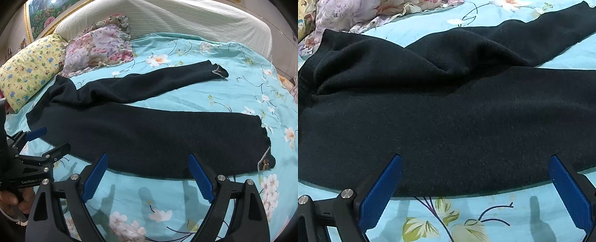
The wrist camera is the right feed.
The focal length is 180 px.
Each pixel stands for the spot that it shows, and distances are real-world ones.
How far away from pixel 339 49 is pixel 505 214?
0.305 metres

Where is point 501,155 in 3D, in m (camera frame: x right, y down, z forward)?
(0.046, 0.031, 0.151)

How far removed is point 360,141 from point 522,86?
0.189m

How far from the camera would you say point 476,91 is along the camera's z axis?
0.197m

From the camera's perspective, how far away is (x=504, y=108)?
0.175 metres

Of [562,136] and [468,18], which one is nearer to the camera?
[562,136]

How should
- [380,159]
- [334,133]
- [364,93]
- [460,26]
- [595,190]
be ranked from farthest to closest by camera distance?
[460,26] > [364,93] > [334,133] > [380,159] > [595,190]

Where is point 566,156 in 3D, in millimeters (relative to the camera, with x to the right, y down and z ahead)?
(105, 34, 136)

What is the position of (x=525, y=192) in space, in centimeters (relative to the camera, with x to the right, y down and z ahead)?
(6.2, 6.1, 13.2)

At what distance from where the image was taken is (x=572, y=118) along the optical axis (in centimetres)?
15.2

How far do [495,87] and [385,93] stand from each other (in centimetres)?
13.0

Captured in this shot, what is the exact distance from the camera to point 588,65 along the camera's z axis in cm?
19.3

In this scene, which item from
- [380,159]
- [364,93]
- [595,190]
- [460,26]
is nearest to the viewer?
[595,190]

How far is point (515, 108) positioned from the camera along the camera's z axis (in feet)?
0.564

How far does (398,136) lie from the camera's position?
179 mm

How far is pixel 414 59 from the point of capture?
203 mm

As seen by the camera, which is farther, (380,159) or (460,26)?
(460,26)

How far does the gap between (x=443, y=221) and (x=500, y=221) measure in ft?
0.146

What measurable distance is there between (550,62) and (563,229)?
0.691 ft

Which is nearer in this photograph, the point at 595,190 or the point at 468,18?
the point at 595,190

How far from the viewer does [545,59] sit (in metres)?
0.219

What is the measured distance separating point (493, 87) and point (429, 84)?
0.242 feet

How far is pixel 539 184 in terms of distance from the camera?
0.438 feet
